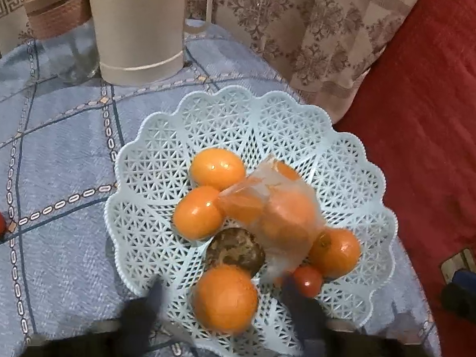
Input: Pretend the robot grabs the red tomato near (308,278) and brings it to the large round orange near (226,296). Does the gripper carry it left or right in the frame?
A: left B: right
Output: A
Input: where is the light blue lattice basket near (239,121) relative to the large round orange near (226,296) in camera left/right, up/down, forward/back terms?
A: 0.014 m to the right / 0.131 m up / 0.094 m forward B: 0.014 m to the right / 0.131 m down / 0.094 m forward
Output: A
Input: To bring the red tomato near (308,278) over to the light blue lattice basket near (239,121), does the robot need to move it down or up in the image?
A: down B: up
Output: B
